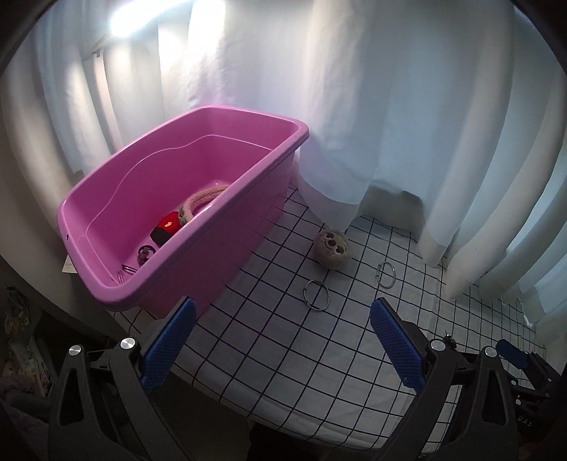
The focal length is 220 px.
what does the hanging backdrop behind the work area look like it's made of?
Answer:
It looks like thin white fabric.
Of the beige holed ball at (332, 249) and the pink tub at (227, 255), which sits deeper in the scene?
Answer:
The beige holed ball
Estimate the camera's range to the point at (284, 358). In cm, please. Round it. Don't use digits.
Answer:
Twenty-seven centimetres
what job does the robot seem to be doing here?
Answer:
putting small items into a tub
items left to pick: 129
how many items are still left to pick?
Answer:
There are 129 items left to pick.
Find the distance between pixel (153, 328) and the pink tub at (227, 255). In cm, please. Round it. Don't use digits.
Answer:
Twenty-one centimetres
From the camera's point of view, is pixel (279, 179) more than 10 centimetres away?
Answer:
Yes
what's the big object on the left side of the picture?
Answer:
a pink tub
